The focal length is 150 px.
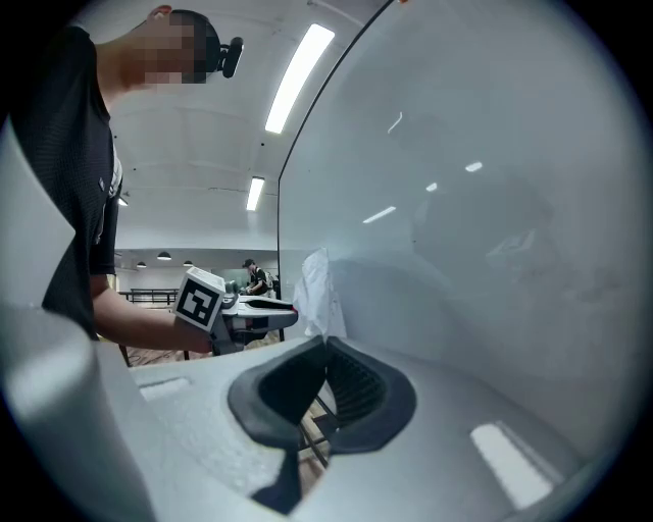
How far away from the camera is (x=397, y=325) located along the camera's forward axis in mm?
155

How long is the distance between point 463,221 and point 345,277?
0.18 meters

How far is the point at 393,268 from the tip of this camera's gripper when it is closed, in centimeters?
10.9

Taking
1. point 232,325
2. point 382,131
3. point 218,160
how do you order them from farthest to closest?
point 218,160
point 232,325
point 382,131

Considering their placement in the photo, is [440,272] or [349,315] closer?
[440,272]

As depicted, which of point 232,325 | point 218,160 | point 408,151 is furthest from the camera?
point 218,160

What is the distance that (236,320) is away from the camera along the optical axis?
206 mm

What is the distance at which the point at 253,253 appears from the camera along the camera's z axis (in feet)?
14.49

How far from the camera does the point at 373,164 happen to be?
18.7cm

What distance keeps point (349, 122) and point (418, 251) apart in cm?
26.8

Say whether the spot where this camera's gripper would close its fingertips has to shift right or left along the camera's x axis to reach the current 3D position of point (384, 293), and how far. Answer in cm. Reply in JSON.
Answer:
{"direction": "right", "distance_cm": 7.5}

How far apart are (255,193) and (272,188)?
1.11 metres

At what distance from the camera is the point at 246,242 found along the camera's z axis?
4128mm

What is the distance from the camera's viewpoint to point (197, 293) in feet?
0.56

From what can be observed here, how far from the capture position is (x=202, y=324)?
0.559 ft

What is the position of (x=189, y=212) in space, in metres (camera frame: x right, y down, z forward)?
(-3.754, -1.273, 3.282)

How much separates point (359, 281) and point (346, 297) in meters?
0.04

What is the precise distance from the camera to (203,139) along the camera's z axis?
6.482ft

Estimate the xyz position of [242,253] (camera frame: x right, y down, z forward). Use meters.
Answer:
(-2.526, -0.175, 4.263)

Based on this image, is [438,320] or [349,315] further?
[349,315]

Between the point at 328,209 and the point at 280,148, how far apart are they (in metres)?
3.29

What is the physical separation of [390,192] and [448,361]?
0.607ft

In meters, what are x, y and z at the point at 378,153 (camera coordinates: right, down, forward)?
(0.069, -0.143, 0.178)

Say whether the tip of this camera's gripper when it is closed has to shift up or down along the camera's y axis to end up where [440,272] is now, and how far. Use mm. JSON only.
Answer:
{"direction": "up", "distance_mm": 41}

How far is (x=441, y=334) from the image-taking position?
0.11 m

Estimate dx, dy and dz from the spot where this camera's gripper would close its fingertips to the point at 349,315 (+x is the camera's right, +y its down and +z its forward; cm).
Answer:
(4.2, 3.5, 12.5)

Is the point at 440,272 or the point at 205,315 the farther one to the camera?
the point at 205,315
